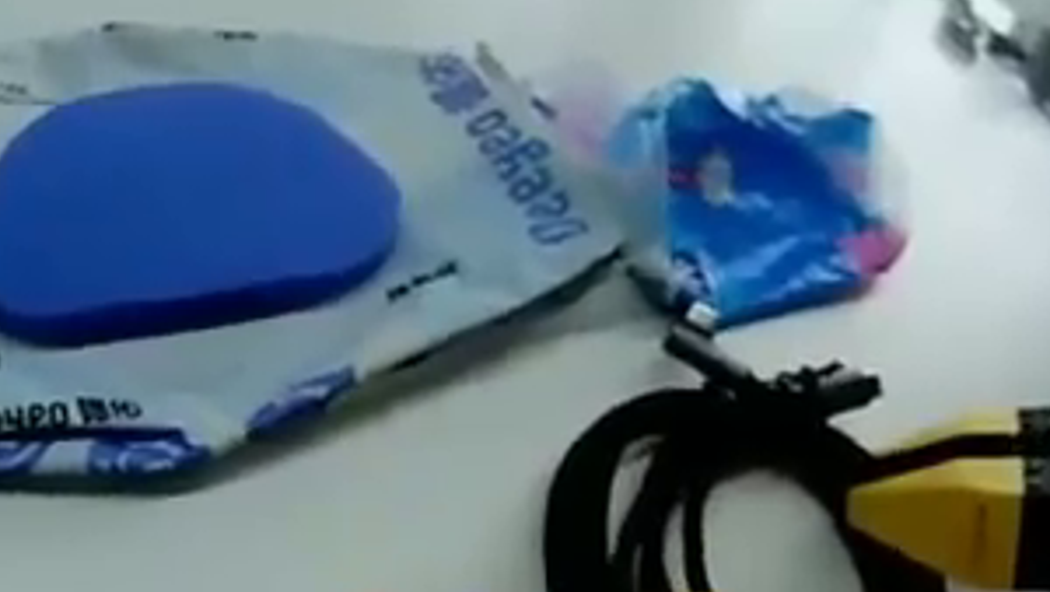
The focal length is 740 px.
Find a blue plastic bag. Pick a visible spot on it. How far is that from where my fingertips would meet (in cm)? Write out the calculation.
Where the fingertips would meet: at (505, 584), depth ≈ 12.4 cm
Blue plastic bag: at (754, 222), depth ≈ 24.3 cm
Forward = object depth - fingertip depth = 24.3 - 12.4 = 11.9 cm
Right of the fingertips ≈ 8.2 cm
Down from the fingertips ≈ -7.6 cm
Straight-line distance = sqrt(forward^2 + right^2 + down^2) = sqrt(11.9^2 + 8.2^2 + (-7.6)^2) = 16.3 cm
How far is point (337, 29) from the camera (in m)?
0.252
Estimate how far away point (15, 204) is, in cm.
13.9
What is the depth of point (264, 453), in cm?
14.2
